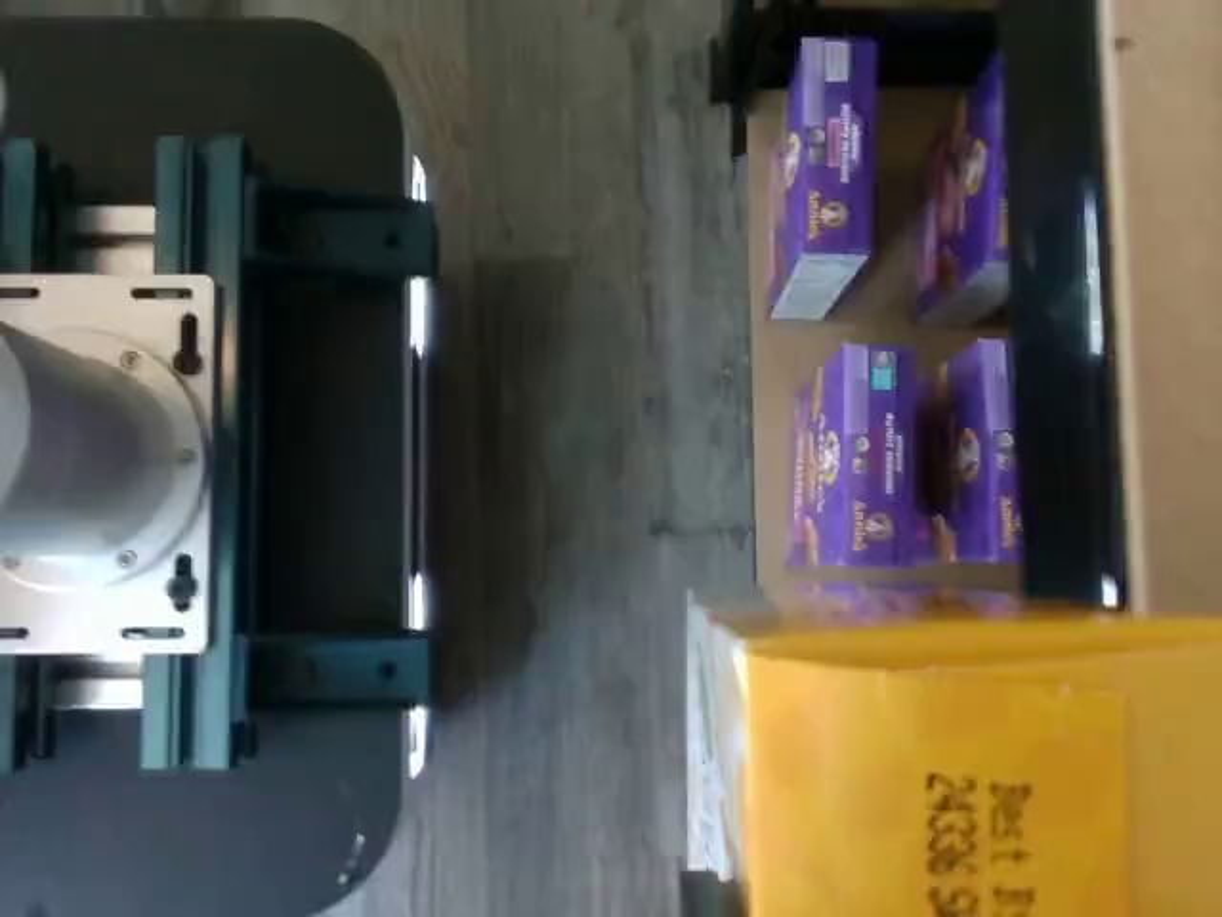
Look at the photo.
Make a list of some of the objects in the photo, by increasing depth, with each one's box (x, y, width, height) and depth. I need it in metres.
- purple box: [789, 344, 126, 221]; 0.720 m
- purple box: [934, 340, 88, 222]; 0.734 m
- purple box: [769, 38, 107, 281]; 0.734 m
- purple box: [916, 57, 92, 268]; 0.796 m

